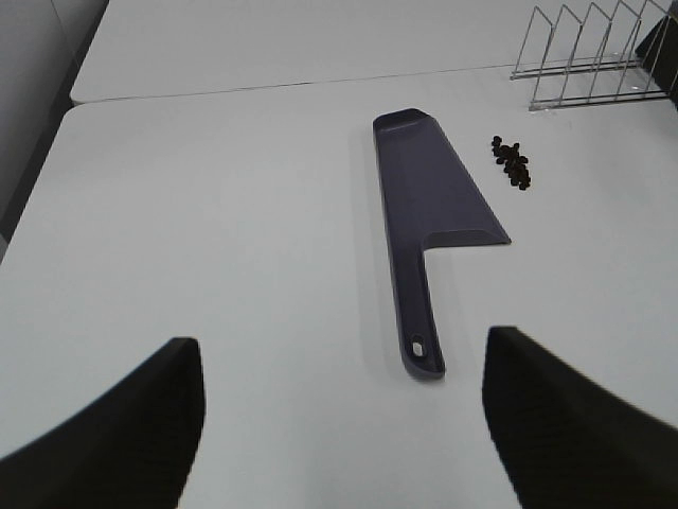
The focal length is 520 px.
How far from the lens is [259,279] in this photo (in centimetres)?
48.2

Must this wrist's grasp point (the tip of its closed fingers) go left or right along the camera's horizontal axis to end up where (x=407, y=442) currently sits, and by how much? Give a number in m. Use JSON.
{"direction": "right", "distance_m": 0.050}

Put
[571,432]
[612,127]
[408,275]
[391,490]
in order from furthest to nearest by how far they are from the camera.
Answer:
[612,127] → [408,275] → [391,490] → [571,432]

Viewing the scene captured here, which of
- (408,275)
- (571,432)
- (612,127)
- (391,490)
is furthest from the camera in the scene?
(612,127)

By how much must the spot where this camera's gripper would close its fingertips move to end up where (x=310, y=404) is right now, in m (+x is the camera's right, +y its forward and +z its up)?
(-0.020, 0.277, -0.099)

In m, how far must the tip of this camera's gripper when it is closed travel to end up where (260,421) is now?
0.297

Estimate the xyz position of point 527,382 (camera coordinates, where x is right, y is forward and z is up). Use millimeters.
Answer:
(35, 97, -28)

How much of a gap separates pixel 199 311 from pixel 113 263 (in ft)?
0.357

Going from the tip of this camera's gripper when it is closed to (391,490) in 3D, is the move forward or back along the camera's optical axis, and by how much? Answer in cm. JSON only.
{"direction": "forward", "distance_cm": 23.4}

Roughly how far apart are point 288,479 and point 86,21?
84.5 cm

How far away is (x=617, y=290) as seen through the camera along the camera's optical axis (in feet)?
1.501

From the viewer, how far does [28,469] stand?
70 millimetres

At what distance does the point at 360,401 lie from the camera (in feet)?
1.306

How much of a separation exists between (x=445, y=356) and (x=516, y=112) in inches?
13.88

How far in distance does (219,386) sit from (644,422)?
372mm

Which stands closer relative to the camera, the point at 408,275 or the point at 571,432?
the point at 571,432

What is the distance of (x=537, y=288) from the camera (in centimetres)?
46.2

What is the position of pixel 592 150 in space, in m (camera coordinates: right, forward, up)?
(0.285, 0.587, 0.091)

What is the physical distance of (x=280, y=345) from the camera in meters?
0.434

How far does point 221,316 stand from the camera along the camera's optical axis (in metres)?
0.456

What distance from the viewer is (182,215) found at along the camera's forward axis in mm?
542

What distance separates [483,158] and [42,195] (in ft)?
1.586

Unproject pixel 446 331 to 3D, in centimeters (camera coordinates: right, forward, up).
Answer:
(9.1, 43.7, -8.3)

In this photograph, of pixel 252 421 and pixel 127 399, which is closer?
pixel 127 399

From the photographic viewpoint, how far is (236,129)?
63.8cm

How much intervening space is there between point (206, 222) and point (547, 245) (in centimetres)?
33.5

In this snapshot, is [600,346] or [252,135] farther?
[252,135]
